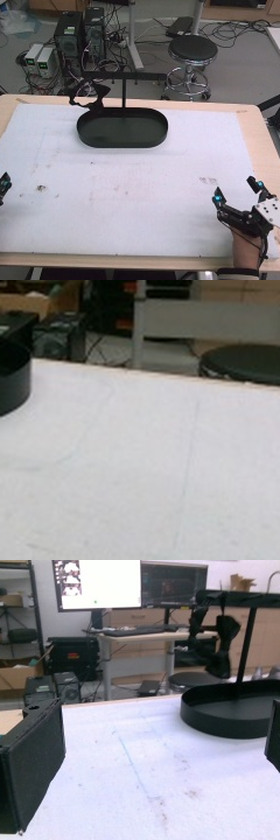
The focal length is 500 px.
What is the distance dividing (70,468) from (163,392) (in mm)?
152

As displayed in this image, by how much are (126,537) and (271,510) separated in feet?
0.275

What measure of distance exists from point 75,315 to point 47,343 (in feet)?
0.831

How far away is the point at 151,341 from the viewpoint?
309.4 cm

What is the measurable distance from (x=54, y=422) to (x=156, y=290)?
2550 mm

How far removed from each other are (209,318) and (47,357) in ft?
2.085

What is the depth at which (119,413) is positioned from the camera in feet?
1.289

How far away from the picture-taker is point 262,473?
0.328 metres

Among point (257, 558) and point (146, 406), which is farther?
point (146, 406)

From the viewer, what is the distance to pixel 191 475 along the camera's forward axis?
1.036 ft

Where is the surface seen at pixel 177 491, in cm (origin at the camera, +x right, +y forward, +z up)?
(1.9, 29.8, -4.0)

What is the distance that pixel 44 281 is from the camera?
321.1 cm

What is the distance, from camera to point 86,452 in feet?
1.089

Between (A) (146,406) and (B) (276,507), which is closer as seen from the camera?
(B) (276,507)

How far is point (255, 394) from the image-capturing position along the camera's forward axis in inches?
17.82

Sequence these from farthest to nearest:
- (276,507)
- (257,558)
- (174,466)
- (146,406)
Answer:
(146,406) → (174,466) → (276,507) → (257,558)

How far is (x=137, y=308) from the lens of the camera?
1885 millimetres

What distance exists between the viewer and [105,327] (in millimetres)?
3027

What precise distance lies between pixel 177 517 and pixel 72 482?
0.062m

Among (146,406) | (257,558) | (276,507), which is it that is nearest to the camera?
(257,558)

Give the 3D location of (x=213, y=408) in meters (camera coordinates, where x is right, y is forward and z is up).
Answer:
(0.056, 0.417, 0.010)

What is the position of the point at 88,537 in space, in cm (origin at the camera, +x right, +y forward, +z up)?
(-2.6, 25.2, -5.7)
